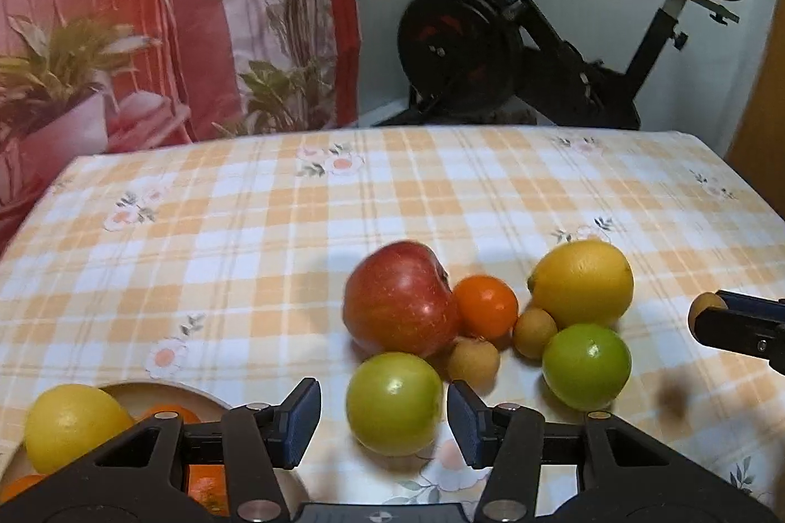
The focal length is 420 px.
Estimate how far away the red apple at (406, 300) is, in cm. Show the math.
Actual span ≈ 5.5 cm
Edge pixels: (345, 325), (448, 284)
Apparent span = √((448 − 345)² + (325 − 284)²) = 111 px
Depth = focal length × actual span ÷ apparent span = 420 × 5.5 ÷ 111 = 20.8 cm
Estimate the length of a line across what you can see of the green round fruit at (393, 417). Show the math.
Actual span ≈ 4.7 cm
Edge pixels: (391, 456), (397, 352)
Apparent span = √((397 − 391)² + (456 − 352)²) = 104 px
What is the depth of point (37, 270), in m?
0.279
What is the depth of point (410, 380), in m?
0.174
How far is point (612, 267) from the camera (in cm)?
20.7
